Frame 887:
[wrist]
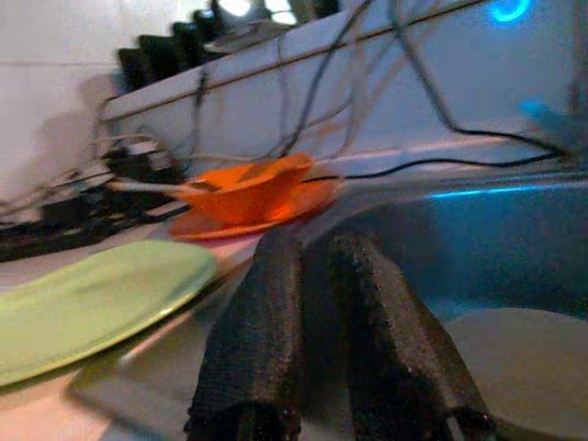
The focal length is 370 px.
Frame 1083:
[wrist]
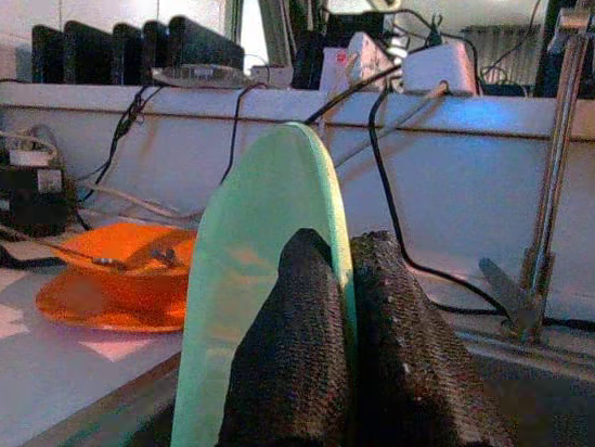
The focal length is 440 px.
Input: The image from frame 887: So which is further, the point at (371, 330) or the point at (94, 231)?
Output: The point at (94, 231).
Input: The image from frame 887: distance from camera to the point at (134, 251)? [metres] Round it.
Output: 0.42 meters.
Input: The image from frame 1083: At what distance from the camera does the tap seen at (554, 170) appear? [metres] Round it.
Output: 0.39 meters.
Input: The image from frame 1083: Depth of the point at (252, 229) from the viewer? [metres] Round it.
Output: 0.20 meters.
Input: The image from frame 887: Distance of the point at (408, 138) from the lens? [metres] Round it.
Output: 0.52 meters.
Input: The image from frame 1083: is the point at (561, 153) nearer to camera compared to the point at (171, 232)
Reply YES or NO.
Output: YES.
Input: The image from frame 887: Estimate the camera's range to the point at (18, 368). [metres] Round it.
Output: 0.23 meters.
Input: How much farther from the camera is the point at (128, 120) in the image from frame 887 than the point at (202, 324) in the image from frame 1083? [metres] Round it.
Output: 0.61 meters.
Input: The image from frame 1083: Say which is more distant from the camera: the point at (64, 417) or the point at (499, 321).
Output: The point at (499, 321).
